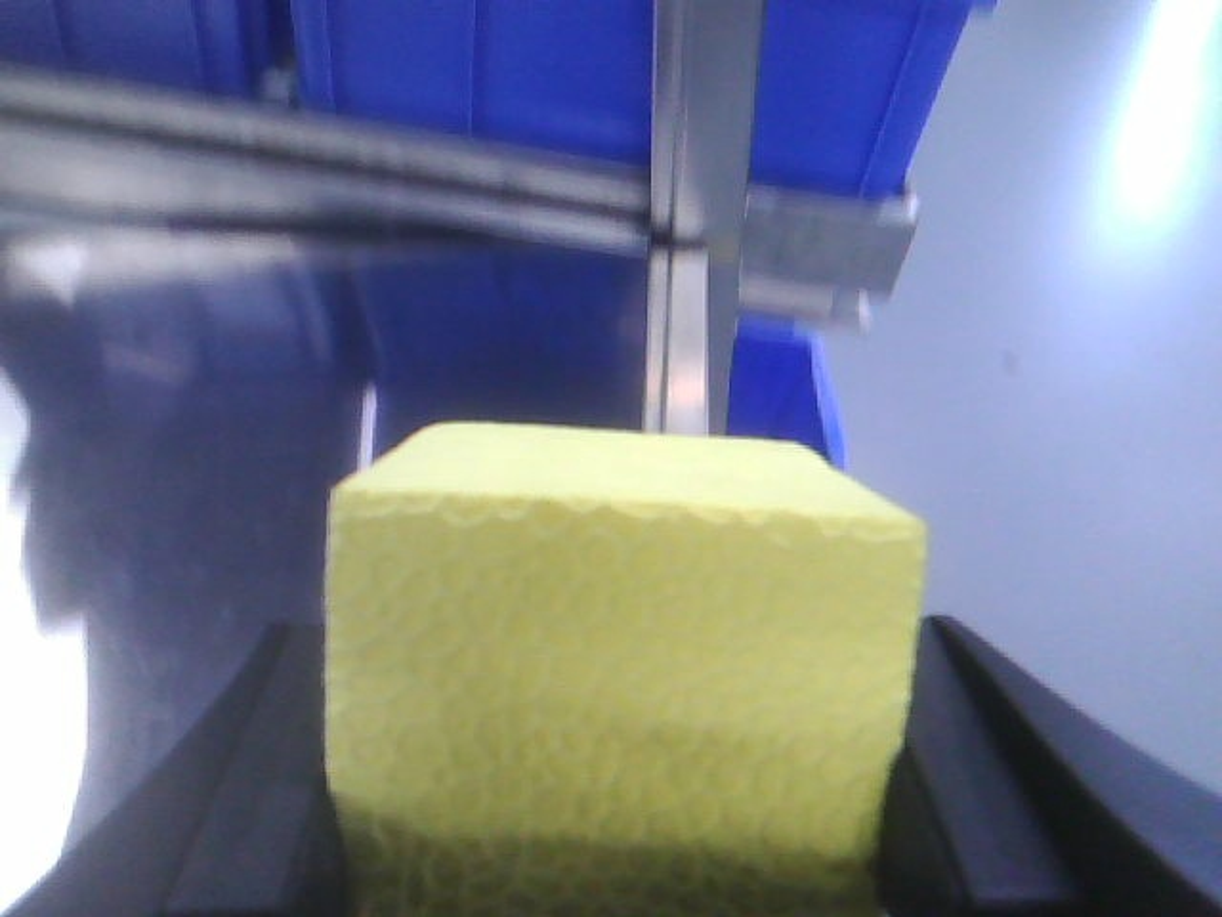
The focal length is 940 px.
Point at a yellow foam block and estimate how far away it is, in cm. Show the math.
Pixel: (611, 652)
Opposite edges: (327, 669), (911, 669)
Size in the image = 911 - 327 = 584 px
Physical size: about 5.2 cm
Depth = focal length * physical size / size in the image = 940 * 5.2 / 584 = 8.4 cm
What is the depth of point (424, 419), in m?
0.473
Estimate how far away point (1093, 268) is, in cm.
188.6
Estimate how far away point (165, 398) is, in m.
0.509
